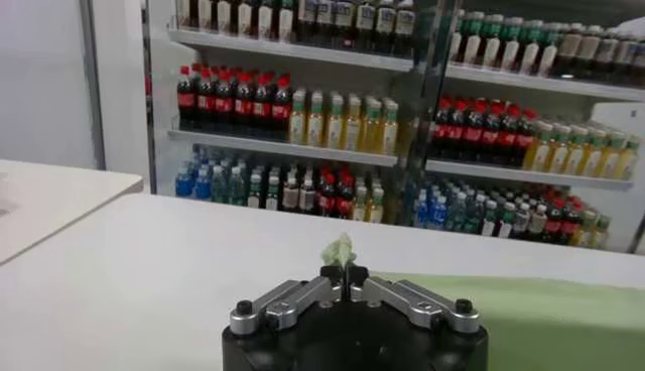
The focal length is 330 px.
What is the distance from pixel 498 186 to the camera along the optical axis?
5.271ft

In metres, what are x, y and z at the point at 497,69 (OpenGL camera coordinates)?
(0.673, 0.468, -1.270)

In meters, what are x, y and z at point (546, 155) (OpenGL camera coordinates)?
(0.905, 0.142, -1.331)

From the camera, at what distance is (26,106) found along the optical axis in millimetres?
1867

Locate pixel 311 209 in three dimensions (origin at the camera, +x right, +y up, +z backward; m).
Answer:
(-0.045, -0.077, -1.397)

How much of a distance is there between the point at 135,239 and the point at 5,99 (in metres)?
2.204

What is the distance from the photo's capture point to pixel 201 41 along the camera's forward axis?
3.919ft

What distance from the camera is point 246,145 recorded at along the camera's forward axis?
4.203 feet

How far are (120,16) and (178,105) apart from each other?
942mm

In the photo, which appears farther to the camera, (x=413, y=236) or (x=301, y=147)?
(x=301, y=147)

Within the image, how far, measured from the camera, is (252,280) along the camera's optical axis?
13.99 inches

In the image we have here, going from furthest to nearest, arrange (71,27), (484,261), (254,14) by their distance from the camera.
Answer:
1. (71,27)
2. (254,14)
3. (484,261)

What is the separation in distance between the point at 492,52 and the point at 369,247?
1137 mm

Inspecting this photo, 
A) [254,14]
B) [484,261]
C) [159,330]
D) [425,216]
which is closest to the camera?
[159,330]

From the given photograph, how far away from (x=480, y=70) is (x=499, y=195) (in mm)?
590

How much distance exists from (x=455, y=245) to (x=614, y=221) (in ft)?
4.739

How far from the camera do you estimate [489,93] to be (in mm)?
1554

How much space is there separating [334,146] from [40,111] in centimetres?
176.6

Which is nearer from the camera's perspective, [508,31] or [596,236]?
[508,31]

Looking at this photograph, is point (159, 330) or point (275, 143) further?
point (275, 143)

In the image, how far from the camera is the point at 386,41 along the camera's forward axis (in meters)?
1.248

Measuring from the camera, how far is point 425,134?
46.64 inches

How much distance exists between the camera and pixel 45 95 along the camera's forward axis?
1849 mm
